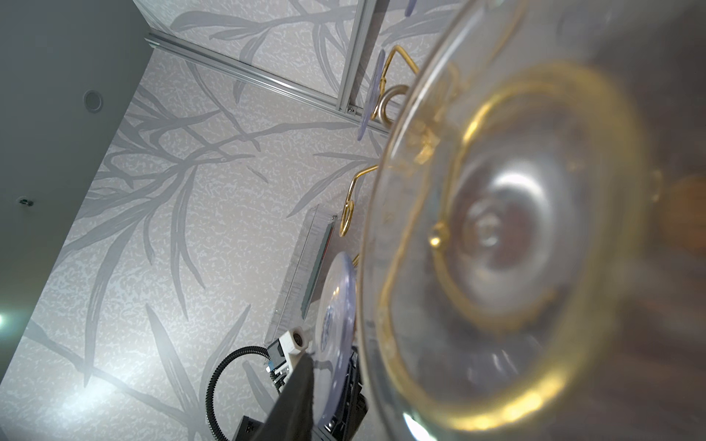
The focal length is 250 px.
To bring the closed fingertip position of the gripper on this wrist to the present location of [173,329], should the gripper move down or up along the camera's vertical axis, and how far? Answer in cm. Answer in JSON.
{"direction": "down", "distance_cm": 20.0}

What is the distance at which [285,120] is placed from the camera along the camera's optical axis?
727 millimetres

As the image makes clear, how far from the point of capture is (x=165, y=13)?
60.7 cm

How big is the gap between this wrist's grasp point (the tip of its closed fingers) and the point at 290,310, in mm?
611

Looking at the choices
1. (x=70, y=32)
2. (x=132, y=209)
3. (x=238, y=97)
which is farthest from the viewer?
(x=238, y=97)

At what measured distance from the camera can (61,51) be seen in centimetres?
49.8

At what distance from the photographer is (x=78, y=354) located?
0.579m

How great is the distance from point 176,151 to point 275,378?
616 mm

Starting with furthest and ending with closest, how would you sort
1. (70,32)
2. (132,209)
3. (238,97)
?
(238,97)
(132,209)
(70,32)

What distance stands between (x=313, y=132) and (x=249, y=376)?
0.644m

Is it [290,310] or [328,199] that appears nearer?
[290,310]

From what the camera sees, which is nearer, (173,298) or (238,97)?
(173,298)

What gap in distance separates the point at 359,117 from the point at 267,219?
0.389m

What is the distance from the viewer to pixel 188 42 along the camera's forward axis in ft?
2.215

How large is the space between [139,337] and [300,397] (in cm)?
75.4

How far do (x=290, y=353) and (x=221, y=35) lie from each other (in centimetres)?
70.9

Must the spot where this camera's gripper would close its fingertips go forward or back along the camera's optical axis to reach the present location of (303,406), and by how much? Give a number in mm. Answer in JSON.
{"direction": "back", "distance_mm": 22}

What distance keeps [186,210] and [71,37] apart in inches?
15.10

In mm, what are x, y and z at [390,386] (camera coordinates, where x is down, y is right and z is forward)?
(46, 14, 75)

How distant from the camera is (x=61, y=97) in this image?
1.697ft

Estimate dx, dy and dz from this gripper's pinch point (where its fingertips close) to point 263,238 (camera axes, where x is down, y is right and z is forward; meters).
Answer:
(-0.009, -0.225, 0.583)

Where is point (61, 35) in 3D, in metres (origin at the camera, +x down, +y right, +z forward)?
(-0.347, -0.563, 0.490)

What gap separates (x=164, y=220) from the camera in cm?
64.3

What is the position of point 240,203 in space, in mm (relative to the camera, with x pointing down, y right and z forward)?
(-47, -287, 679)

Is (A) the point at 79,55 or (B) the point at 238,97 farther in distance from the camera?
(B) the point at 238,97

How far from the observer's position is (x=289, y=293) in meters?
0.668

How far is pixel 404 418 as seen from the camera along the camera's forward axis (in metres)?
0.064
